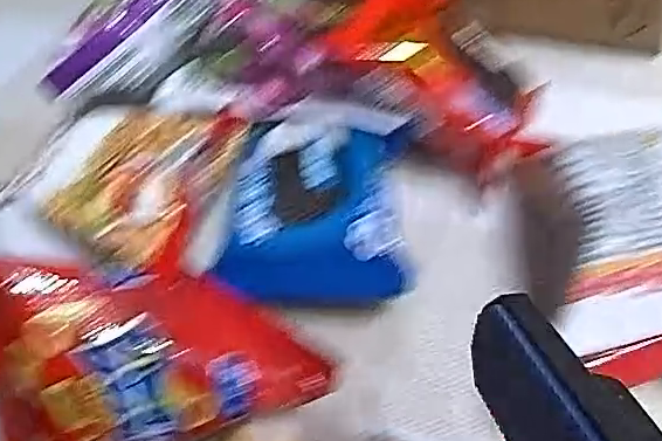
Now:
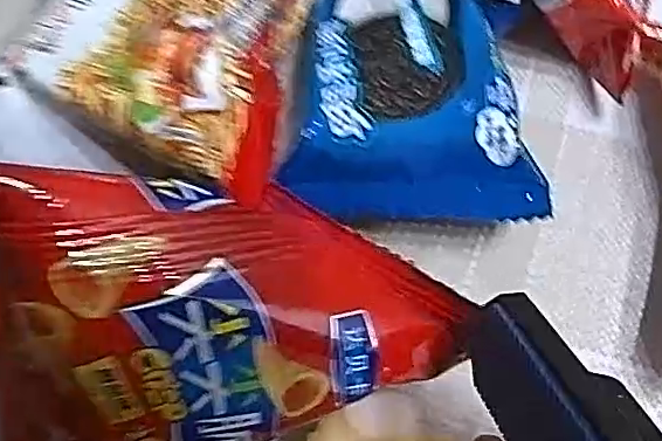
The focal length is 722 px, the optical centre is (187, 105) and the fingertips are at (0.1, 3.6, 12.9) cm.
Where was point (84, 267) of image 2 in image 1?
[48, 321]
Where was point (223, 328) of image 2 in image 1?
[141, 361]
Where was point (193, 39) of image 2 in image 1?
[141, 170]
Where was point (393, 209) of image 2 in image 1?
[297, 292]
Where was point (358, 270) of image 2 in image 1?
[244, 327]
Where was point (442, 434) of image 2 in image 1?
out of view
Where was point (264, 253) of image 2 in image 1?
[175, 312]
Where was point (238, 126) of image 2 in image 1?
[165, 231]
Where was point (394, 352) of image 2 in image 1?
[270, 385]
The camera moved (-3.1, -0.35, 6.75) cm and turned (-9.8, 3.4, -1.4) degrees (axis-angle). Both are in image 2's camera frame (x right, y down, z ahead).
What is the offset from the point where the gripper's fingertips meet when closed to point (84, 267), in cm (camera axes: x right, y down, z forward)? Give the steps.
Same point in image 1: (48, 321)
Lens distortion: too large to triangulate
Estimated depth ≈ 11.9 cm
Right of the camera = (x - centre x) * depth / focal length = (84 - 187) * 11.9 / 722 = -1.7 cm
Down from the camera = (y - centre y) * depth / focal length = (267 - 105) * 11.9 / 722 = 2.7 cm
Offset = (right, down, depth) - fingertips = (-1.7, 2.7, 11.9) - (0.1, 3.6, 12.9) = (-1.8, -0.9, -1.0) cm
Is that point where the fingertips would close? maybe
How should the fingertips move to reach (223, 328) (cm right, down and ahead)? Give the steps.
Same point in image 1: (141, 361)
Lens distortion: small
With the camera's turn undone = (141, 361) rotated by (9.8, -3.4, 1.4) degrees = (96, 228)
Disparity in x = 96 - 223 = -127 px
Pixels from centre = 96 - 187 = -91 px
Depth = (focal length * move right - pixels from centre * move ahead) / disparity = (722 * (-3.1) - (-91) * 6.75) / (-127) = (-2238.2 - (-614.25)) / (-127) = -1623.95 / (-127) = 12.8 cm
Right of the camera ≈ 0.7 cm
Down from the camera ≈ 4.1 cm
Offset = (right, down, depth) - fingertips = (0.7, 4.1, 12.8) - (0.1, 3.6, 12.9) = (0.6, 0.5, -0.1) cm
Is that point where the fingertips would close? yes
